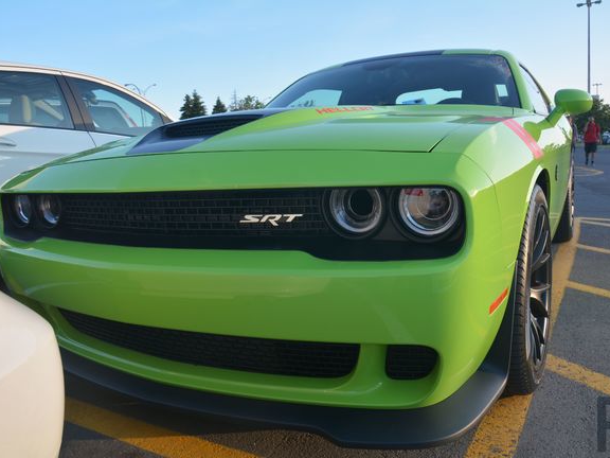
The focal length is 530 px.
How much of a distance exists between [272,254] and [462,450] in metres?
0.97

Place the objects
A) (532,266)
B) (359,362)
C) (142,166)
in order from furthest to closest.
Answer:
1. (532,266)
2. (142,166)
3. (359,362)

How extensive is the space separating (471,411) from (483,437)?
1.71ft

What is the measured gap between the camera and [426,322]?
4.20 feet

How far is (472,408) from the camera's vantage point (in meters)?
1.41

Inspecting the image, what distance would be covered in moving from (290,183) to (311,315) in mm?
346

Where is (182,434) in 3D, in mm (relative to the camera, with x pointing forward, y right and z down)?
(1904, -438, 735)

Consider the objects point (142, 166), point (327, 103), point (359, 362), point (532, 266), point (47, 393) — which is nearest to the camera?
point (47, 393)

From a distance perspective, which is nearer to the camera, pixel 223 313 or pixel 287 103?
pixel 223 313

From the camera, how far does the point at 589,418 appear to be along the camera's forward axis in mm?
1902

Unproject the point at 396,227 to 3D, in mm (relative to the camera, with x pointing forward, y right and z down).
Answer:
(1401, 243, -4)

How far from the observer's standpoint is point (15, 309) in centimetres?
127

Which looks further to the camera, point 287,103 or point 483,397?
point 287,103

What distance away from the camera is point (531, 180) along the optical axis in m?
1.88

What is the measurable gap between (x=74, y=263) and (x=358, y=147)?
0.96 m

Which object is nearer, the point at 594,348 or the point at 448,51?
the point at 594,348

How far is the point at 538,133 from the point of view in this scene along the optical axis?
94.5 inches

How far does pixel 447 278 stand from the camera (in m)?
1.26

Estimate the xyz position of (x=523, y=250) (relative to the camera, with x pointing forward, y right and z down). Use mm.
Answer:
(1690, 703, 70)

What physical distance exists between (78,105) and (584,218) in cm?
551

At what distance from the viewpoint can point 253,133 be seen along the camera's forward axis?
5.78 ft

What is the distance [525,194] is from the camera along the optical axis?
69.5 inches

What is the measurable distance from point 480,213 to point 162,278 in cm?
87
